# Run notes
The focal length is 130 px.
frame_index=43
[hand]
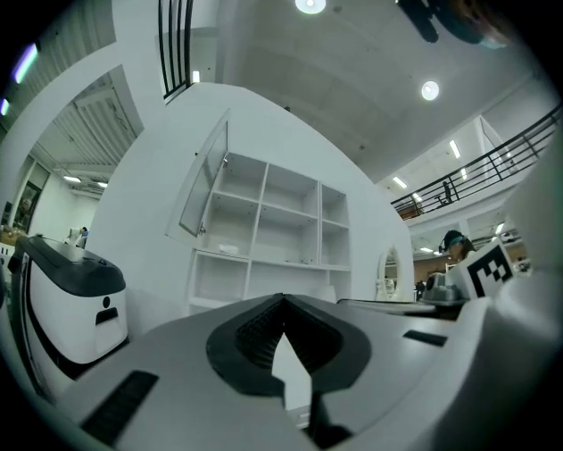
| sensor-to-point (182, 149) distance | 0.9 m |
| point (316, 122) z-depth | 3.4 m |
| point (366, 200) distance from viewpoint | 1.5 m |
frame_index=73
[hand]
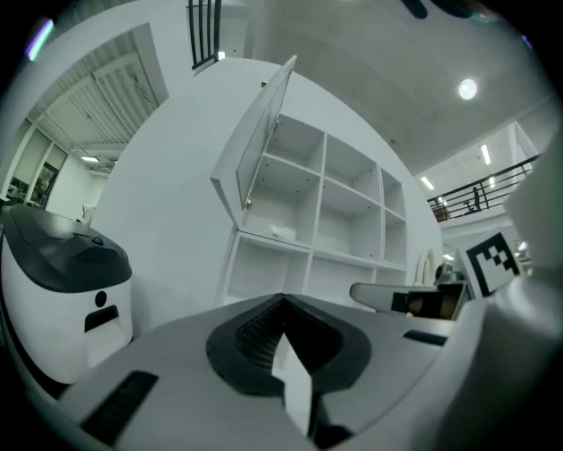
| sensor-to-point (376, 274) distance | 0.8 m |
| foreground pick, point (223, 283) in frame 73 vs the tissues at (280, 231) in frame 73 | Point (223, 283) in frame 73 |
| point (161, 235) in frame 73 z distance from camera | 0.6 m |
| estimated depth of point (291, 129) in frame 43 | 1.4 m |
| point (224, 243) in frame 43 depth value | 0.8 m |
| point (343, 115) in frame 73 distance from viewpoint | 1.1 m |
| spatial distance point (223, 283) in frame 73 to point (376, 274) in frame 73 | 1.0 m |
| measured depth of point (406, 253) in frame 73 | 0.6 m |
